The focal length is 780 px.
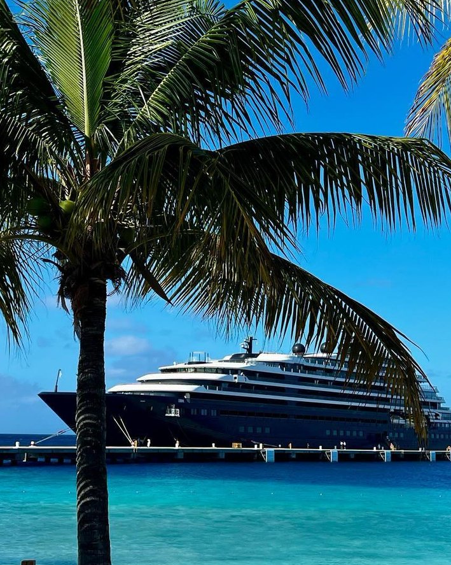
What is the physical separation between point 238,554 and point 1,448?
3904cm

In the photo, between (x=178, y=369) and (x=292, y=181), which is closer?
(x=292, y=181)

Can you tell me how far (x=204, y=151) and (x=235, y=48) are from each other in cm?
119

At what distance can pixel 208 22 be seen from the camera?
225 inches

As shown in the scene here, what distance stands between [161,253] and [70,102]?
1361mm

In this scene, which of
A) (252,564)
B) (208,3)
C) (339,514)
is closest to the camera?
(208,3)

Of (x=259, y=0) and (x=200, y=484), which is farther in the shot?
(x=200, y=484)

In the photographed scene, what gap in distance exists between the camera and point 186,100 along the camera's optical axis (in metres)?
5.50

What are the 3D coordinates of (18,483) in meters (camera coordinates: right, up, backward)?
(-12.77, -12.38, -48.33)

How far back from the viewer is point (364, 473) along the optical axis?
66512 millimetres

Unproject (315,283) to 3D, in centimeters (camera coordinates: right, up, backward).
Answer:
(63, 0, -552)

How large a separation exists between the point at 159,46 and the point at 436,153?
2066 mm

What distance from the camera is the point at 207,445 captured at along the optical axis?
6761cm

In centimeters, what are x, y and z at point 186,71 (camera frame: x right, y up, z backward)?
(-27, 146, -541)

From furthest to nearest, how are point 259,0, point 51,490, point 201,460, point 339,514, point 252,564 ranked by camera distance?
point 201,460 > point 51,490 > point 339,514 > point 252,564 > point 259,0

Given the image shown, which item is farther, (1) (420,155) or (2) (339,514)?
(2) (339,514)

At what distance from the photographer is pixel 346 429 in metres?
77.1

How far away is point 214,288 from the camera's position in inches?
228

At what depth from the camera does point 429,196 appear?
5400 millimetres

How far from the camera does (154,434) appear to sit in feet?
212

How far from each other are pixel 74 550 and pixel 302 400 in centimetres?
4917

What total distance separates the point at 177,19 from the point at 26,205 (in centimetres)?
174

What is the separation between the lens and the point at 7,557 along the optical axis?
886 inches
